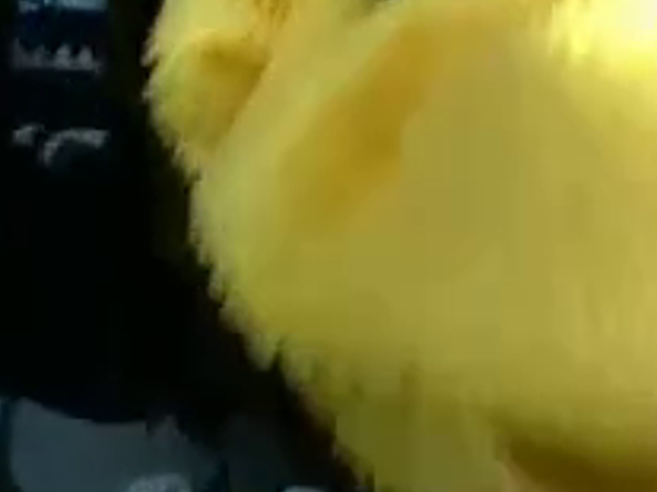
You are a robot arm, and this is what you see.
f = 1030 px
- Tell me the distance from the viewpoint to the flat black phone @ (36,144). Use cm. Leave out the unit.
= 11.5
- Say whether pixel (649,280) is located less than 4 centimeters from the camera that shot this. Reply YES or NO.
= NO
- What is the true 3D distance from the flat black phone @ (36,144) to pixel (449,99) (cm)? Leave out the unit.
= 6.3
